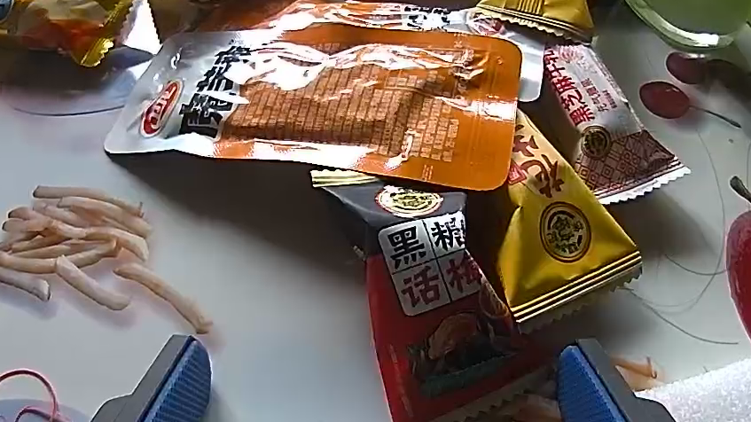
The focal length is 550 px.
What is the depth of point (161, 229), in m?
0.141
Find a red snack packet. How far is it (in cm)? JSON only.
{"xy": [449, 346], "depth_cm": 11.2}
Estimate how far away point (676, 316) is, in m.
0.127
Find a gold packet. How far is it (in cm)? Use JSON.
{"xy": [548, 242], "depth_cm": 12.3}
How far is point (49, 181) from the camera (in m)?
0.150
